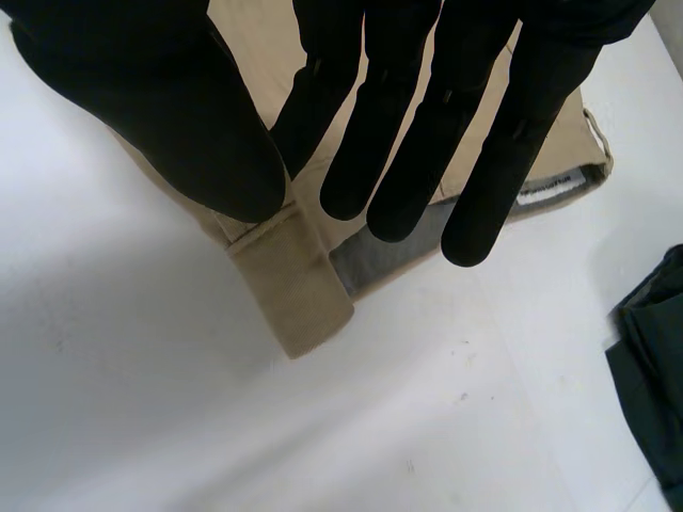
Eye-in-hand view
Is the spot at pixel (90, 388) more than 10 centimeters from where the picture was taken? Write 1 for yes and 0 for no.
1
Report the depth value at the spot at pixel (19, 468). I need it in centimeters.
15.5 centimeters
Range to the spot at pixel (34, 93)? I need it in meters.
0.192 meters
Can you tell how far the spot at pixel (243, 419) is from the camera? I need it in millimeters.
197 millimeters
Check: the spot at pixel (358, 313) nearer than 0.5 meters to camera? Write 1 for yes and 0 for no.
1
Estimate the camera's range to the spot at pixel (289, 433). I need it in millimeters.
205 millimeters
